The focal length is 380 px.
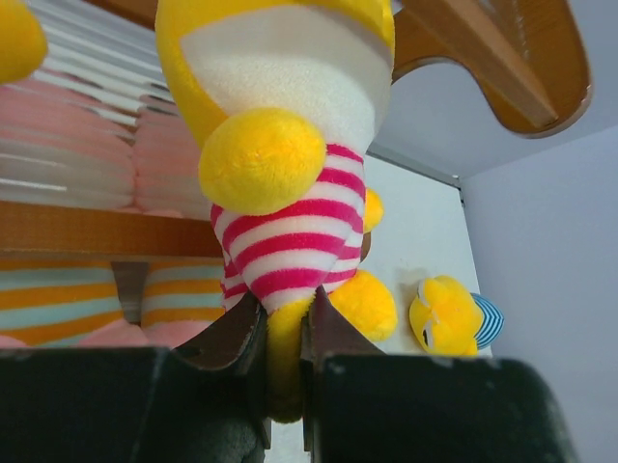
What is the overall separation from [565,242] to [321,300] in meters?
0.80

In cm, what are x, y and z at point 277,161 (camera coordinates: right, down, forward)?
(-0.7, -1.9, 9.5)

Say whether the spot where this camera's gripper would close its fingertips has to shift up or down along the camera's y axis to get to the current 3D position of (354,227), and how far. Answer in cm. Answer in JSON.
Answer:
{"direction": "up", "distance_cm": 2.0}

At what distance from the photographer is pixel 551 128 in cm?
17.2

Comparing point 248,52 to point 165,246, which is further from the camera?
point 165,246

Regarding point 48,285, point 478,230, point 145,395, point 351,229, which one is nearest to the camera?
point 145,395

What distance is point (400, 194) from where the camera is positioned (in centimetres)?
64.4

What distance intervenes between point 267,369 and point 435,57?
20.2 centimetres

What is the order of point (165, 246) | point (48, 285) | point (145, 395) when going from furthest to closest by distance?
point (48, 285), point (165, 246), point (145, 395)

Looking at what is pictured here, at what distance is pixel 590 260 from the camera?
0.70 metres

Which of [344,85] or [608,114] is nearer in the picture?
[344,85]

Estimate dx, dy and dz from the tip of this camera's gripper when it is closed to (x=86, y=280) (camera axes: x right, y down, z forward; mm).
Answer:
(-116, 7, 58)

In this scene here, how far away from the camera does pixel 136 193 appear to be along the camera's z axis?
24.0 centimetres

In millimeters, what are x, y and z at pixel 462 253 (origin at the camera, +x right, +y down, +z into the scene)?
(309, 35, 755)

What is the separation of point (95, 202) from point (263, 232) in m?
0.15

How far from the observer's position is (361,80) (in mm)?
124

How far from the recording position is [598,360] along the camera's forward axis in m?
0.68

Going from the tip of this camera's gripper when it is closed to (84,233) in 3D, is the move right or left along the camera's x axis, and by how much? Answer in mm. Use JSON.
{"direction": "left", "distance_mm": 83}

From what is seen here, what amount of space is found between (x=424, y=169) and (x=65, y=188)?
657mm

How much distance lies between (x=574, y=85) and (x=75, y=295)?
26.4cm

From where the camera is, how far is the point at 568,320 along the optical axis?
717 millimetres

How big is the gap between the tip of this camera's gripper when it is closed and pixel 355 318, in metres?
0.03

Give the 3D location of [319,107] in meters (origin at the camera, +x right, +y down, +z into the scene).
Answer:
(0.004, -0.039, 0.117)

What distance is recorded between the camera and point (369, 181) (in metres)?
0.59

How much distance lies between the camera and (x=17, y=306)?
181mm

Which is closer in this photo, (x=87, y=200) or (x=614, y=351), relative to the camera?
(x=87, y=200)

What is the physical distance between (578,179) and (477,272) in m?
0.27
